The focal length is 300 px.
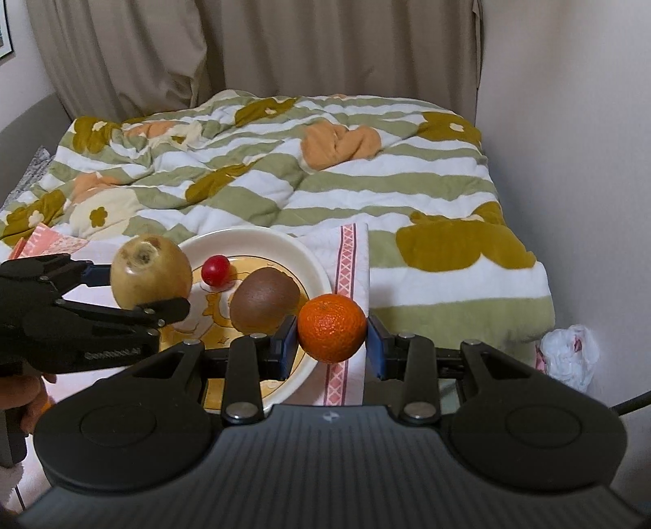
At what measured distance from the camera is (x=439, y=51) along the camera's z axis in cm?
100.0

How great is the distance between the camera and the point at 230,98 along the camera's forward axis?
3.616ft

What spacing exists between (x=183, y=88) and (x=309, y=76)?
1.918 ft

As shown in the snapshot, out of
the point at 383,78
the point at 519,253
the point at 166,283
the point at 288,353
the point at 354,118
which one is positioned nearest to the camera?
the point at 288,353

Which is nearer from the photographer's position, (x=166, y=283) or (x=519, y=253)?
(x=166, y=283)

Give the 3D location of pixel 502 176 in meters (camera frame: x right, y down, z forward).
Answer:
(0.578, -0.246, 0.879)

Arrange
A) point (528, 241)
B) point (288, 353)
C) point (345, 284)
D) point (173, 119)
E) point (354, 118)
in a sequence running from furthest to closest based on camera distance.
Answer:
point (173, 119), point (354, 118), point (528, 241), point (345, 284), point (288, 353)

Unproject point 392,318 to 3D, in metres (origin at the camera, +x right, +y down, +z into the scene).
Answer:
(0.086, 0.092, 0.402)

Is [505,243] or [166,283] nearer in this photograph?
[166,283]

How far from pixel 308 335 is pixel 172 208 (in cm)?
71.8

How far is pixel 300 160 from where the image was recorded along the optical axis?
0.731m

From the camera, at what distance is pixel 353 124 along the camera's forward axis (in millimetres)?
908

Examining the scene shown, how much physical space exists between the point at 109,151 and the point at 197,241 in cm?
93.2

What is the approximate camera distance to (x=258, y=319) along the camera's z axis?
0.233 metres

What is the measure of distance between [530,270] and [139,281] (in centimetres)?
46.4

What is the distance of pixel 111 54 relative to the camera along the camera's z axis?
36.04 inches

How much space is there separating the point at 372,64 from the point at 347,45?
14.1 cm

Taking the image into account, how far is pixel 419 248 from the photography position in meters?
0.450

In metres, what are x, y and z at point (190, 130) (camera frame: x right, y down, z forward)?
(-0.506, -0.434, 0.960)

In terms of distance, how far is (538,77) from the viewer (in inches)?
21.76

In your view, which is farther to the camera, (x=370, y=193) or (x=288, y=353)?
(x=370, y=193)

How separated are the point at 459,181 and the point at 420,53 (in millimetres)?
769

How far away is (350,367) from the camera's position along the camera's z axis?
0.227 meters
